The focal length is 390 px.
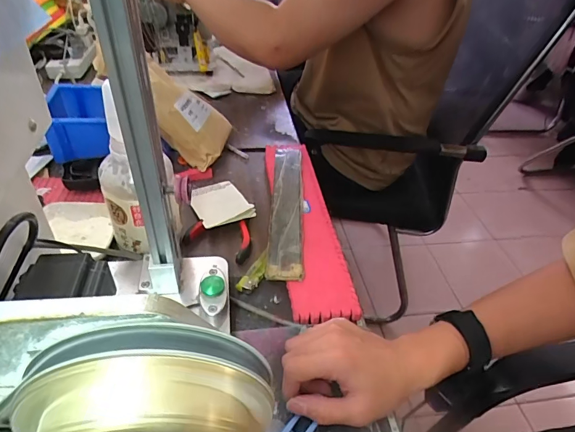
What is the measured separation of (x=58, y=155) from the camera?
56.4 centimetres

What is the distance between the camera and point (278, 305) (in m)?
0.430

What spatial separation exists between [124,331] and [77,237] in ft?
1.165

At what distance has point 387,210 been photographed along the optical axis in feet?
3.076

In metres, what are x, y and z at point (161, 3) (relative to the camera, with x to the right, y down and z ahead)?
(-0.233, -0.395, 0.723)

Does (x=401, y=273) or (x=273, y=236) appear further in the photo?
(x=401, y=273)

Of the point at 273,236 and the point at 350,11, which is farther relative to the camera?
the point at 350,11

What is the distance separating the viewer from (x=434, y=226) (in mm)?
959

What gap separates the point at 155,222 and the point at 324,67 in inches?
17.89

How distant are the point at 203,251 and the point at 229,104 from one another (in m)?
0.352

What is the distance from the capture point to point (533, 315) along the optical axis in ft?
1.244

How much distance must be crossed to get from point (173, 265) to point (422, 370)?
255 mm

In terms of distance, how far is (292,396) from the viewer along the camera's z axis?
0.331m

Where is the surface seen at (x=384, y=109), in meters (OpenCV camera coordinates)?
(0.196, -0.215, 0.787)

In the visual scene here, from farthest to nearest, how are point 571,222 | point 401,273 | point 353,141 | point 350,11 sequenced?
point 571,222, point 401,273, point 353,141, point 350,11

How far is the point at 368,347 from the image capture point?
0.354m

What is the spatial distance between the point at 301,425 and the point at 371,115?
0.619 meters

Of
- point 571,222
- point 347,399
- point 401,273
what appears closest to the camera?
point 347,399

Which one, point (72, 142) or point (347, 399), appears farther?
point (72, 142)

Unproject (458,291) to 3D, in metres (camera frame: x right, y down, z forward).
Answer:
(0.637, 0.282, 1.453)

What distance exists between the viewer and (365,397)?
32.8 cm

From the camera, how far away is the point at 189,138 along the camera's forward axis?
563 mm

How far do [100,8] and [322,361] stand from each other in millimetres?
300
